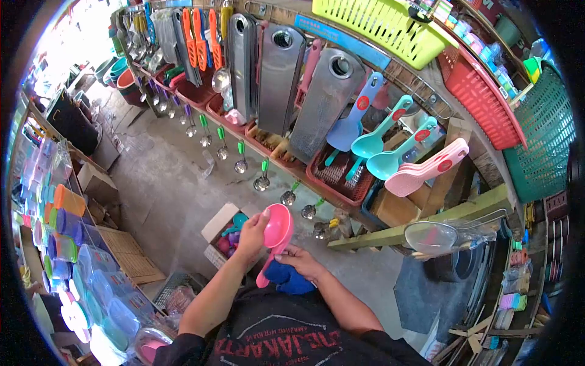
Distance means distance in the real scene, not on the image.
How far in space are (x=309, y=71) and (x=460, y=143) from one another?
0.952 ft

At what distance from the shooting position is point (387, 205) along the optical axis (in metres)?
0.638

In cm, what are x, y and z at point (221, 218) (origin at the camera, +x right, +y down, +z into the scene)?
(-45.5, 20.9, 110.3)

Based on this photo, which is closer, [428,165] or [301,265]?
[428,165]

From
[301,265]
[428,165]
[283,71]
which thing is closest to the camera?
[428,165]

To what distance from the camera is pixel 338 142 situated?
0.420m

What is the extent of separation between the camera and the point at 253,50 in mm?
307

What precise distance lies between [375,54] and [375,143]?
0.183m

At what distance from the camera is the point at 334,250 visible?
4.319ft

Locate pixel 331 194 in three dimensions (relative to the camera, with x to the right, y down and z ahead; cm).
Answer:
(14.4, 3.5, 71.7)

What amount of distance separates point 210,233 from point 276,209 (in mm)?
861

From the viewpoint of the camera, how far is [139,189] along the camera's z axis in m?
1.165

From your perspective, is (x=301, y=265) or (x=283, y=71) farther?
(x=301, y=265)

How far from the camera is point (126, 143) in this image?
1.215 metres

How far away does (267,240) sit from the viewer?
0.407 m

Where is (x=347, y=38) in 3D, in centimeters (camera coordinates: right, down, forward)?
(8.4, -23.0, 21.9)

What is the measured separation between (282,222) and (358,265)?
121.5 cm

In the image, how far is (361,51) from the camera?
226 mm

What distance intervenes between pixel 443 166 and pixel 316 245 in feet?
3.918

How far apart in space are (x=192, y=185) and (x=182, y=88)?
0.753 meters

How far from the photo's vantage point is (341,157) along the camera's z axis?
0.765 meters

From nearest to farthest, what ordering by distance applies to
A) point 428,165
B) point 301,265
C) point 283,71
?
point 428,165 < point 283,71 < point 301,265
